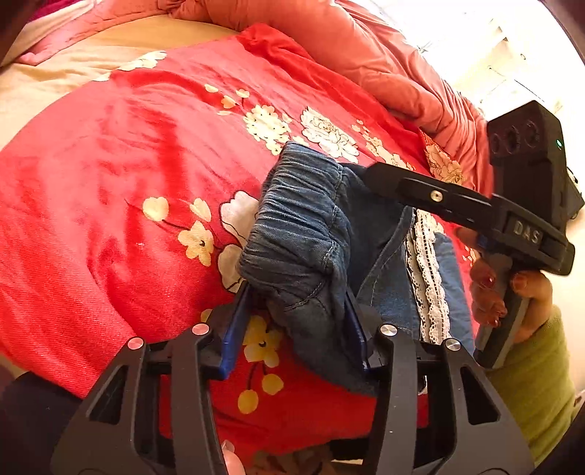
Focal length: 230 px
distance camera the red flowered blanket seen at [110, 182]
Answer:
Somewhere near 0.101m.
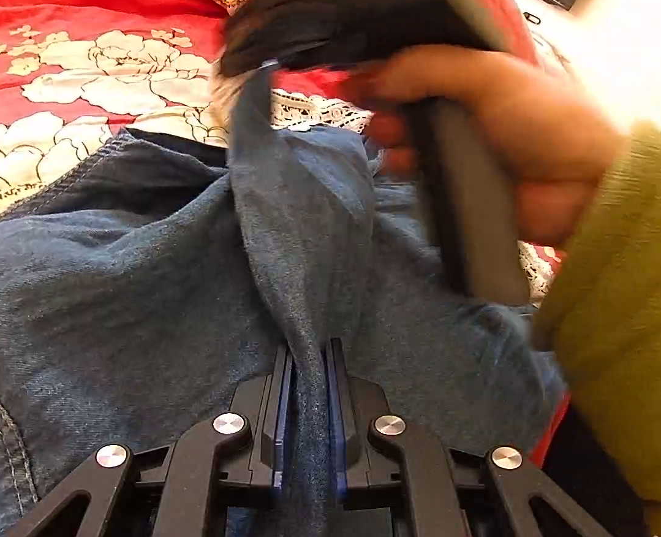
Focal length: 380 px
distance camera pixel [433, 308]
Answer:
Somewhere near 0.183m.
